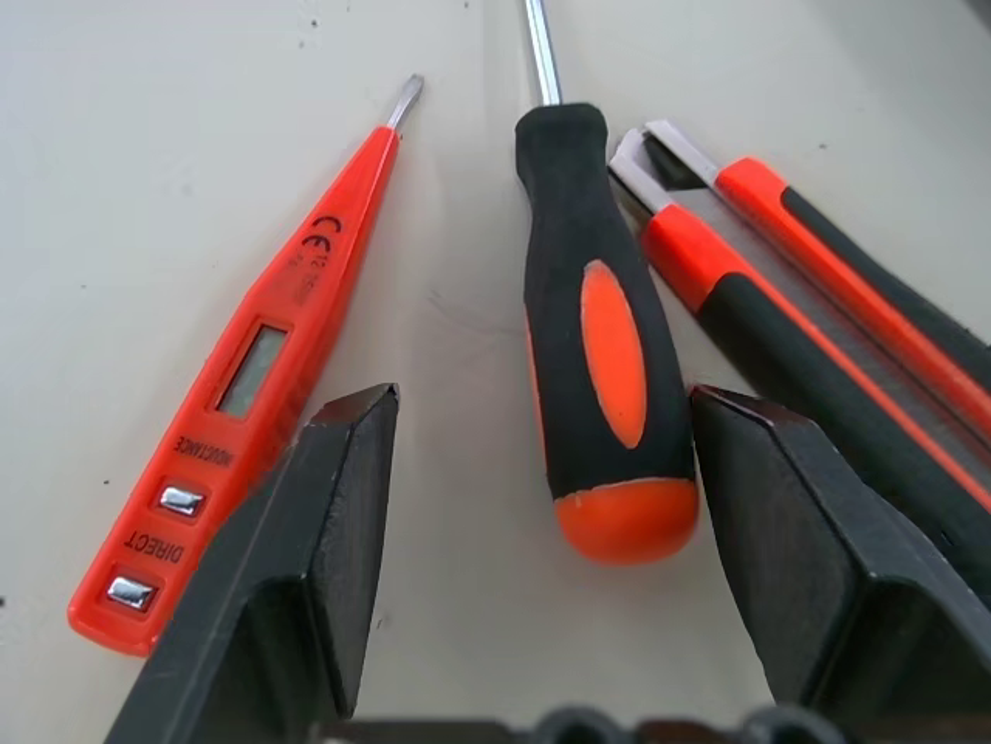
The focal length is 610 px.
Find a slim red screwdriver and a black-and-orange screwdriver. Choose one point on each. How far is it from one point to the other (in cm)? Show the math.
Slim red screwdriver: pixel (256, 382), depth ≈ 10.6 cm
Black-and-orange screwdriver: pixel (603, 355), depth ≈ 9.5 cm
Offset across the image ≈ 5.9 cm
Depth offset = 10.6 − 9.5 = 1.1 cm
Straight-line distance = √(offset across the image² + depth offset²) = √(5.9² + 1.1²) = 6.0 cm
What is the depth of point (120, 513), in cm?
10.2
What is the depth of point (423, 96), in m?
0.14
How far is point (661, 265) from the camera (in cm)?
12.2
